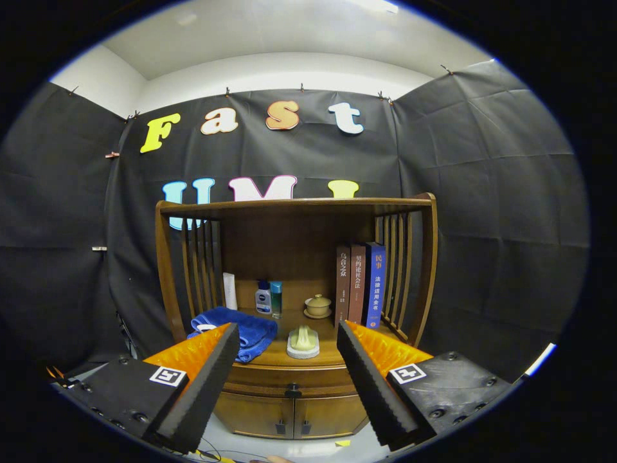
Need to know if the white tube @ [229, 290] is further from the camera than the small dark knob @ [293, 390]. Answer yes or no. Yes.
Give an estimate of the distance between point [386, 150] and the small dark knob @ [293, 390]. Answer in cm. About 135.2 centimetres, straight-line.
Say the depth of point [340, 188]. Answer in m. Looks like 1.060 metres.
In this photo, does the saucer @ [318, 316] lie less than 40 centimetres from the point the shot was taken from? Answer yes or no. No.
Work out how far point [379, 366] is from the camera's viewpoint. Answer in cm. I'd estimate 7.7 centimetres.
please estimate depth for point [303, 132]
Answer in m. 1.081 metres from the camera.
